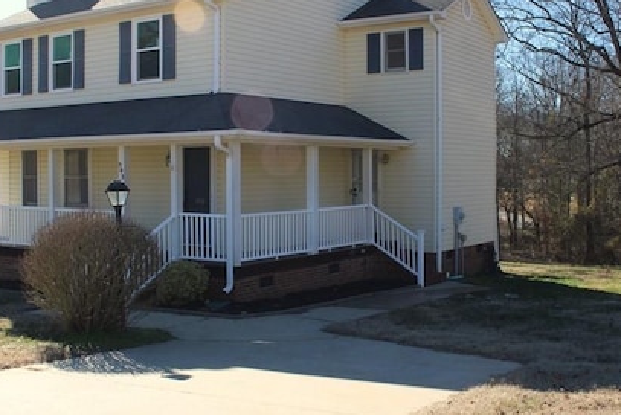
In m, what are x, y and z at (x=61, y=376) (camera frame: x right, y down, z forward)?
(-2.65, 1.79, 8.41)

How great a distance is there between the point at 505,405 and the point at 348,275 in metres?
8.90

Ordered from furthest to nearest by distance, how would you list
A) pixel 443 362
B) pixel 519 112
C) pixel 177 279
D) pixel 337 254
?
1. pixel 519 112
2. pixel 337 254
3. pixel 177 279
4. pixel 443 362

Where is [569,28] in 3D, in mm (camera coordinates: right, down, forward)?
(8879, -6142, 26867)

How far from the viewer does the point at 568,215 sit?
3261 centimetres

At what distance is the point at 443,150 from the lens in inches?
690

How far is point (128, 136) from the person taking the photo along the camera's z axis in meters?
14.1

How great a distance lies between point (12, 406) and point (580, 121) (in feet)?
84.1

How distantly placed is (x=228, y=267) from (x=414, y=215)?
5980 millimetres

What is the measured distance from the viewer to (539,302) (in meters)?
14.3

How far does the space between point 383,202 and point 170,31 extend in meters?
6.14

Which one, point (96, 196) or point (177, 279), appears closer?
point (177, 279)

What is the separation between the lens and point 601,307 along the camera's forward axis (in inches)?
539

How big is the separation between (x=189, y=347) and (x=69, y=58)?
392 inches

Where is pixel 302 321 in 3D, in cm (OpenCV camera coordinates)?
(-12, 173, 1203)

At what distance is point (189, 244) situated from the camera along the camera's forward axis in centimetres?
1377

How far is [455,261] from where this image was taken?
59.9 feet

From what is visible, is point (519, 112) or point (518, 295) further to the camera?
point (519, 112)

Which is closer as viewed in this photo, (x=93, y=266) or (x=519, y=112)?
(x=93, y=266)

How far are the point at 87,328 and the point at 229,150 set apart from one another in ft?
13.5

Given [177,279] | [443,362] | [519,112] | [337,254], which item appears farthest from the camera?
[519,112]

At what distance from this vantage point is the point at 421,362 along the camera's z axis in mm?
9107

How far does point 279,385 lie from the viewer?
8.07 m
